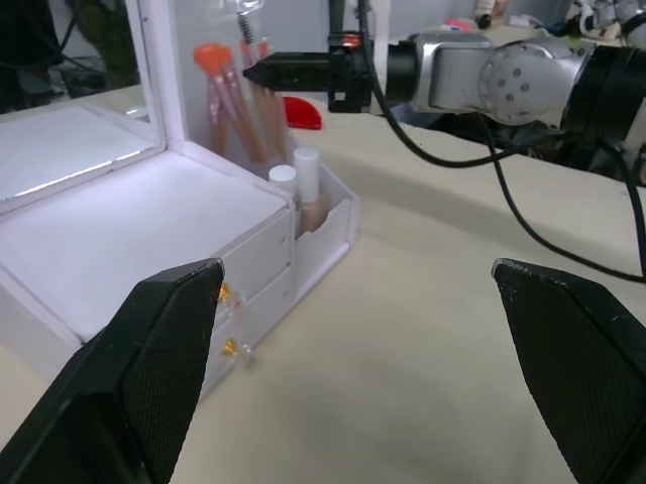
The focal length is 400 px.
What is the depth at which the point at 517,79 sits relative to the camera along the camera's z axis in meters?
0.287

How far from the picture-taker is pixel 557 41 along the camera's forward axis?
0.281 meters

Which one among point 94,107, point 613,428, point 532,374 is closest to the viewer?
point 613,428

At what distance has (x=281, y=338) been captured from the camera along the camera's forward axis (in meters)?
0.351

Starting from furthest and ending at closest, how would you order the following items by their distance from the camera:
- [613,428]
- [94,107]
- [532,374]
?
[94,107]
[532,374]
[613,428]

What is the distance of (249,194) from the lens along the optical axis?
1.055 feet

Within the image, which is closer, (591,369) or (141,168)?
(591,369)

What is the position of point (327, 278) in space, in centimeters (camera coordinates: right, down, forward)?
(0.4, 4.1, 42.7)

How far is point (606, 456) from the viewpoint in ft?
0.205

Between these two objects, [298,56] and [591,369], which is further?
[298,56]

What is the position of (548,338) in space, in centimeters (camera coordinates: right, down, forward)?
(4.5, 2.0, 7.8)

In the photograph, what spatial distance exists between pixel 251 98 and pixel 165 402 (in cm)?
33.3

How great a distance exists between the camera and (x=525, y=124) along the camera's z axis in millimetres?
334

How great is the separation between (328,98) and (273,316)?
0.187 m

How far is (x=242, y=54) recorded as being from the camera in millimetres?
338

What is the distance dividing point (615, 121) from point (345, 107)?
7.69 inches

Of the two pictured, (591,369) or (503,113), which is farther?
(503,113)

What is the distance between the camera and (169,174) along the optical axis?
0.347 metres

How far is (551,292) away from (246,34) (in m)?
0.336

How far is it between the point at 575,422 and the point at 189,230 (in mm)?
261

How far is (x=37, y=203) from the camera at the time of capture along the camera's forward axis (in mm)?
305

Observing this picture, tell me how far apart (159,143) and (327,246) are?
0.177 meters

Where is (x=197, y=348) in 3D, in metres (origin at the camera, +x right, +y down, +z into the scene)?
(-0.027, 0.023, 0.083)
